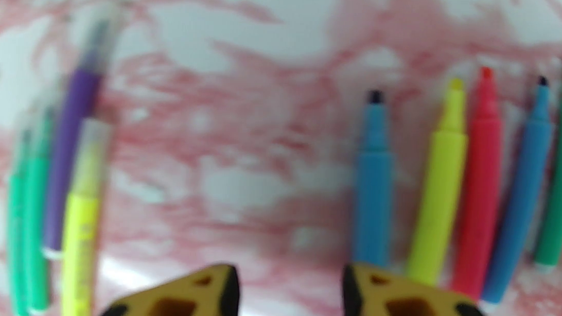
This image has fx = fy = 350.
When the yellow pen seen at <446, 161> is pulled away from the purple pen seen at <87, 77>, which side of the yellow pen seen at <446, 161> goes last, left or right?
left
Drawing a vertical line through the yellow pen seen at <446, 161>, how many of the blue pen seen at <537, 136> and the yellow pen seen at <446, 161> lie strictly to its right in the picture: none or one?
one
If a conveyor moved the blue pen seen at <537, 136> sideways until it reached the gripper, would it carry the blue pen seen at <537, 136> left or right in the camera image?
left
If the robot grabbed at the view's centre and missed the purple pen seen at <87, 77>, which way should the next attempt move, right or left?
left
